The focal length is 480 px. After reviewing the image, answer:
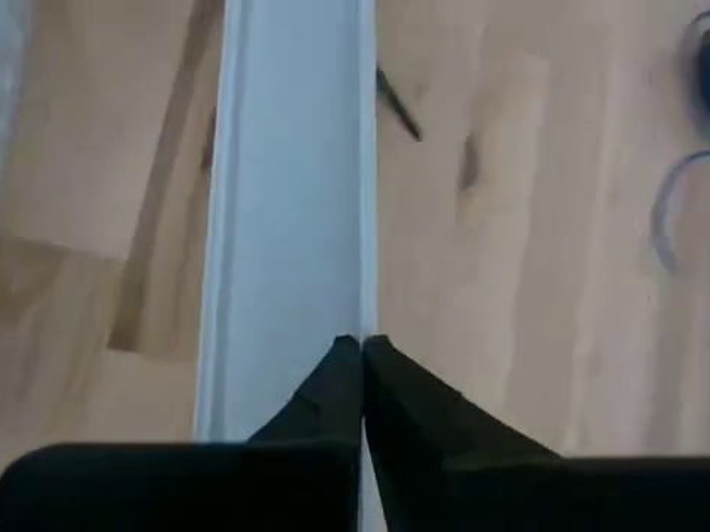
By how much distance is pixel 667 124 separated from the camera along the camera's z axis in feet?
1.004

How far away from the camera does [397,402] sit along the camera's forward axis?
0.077 metres

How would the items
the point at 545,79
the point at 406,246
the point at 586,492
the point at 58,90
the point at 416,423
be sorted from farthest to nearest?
1. the point at 545,79
2. the point at 406,246
3. the point at 58,90
4. the point at 416,423
5. the point at 586,492

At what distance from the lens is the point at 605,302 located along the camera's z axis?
0.272 m

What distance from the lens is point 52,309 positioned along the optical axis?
153 millimetres

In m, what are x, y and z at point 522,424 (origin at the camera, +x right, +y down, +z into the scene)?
(0.081, 0.078, 0.240)

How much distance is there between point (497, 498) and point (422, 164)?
19.1 cm

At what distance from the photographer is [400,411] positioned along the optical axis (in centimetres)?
7.6

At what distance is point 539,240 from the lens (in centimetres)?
25.3

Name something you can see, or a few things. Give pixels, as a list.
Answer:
- long white cover (284, 178)

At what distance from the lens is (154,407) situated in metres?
0.165

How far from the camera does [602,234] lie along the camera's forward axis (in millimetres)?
274

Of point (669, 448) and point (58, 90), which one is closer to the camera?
point (58, 90)

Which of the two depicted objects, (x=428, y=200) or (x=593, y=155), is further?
(x=593, y=155)

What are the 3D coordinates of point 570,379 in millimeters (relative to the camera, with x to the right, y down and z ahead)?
(110, 58, 256)

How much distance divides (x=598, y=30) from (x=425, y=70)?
0.413ft

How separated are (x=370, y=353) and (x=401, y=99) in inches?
6.20

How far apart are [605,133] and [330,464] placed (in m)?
0.297
